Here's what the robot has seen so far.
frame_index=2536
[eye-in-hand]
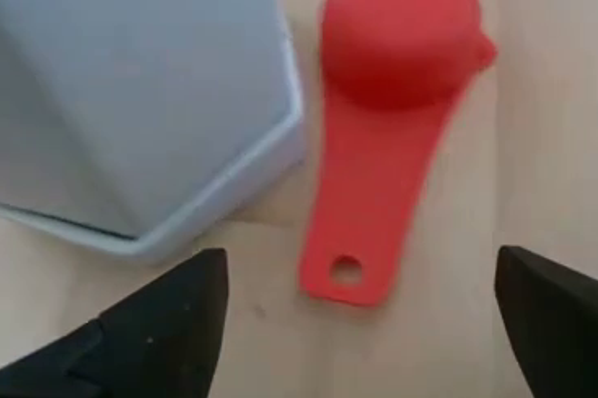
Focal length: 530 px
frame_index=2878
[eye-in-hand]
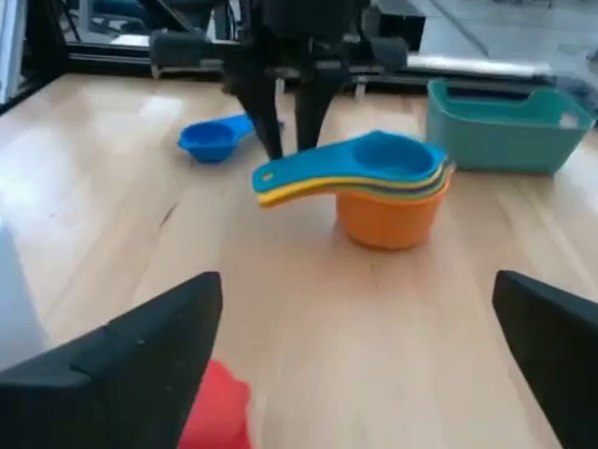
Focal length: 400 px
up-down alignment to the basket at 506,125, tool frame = Up by 1 cm
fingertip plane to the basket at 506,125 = 29 cm
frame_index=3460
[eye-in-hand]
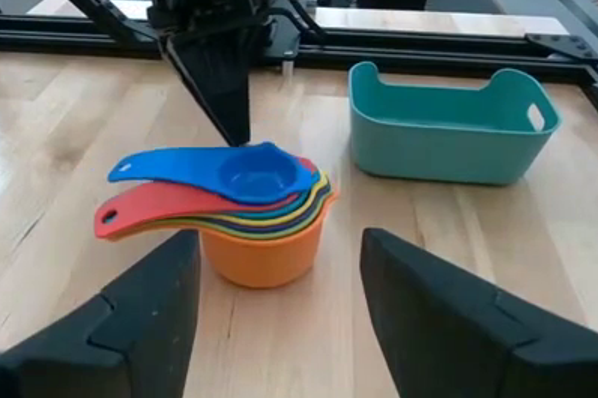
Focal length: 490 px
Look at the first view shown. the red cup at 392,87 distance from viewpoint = 18 cm
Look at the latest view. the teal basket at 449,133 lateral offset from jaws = Right by 15 cm
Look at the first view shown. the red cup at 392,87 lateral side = Right
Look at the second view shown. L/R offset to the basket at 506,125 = Right by 16 cm
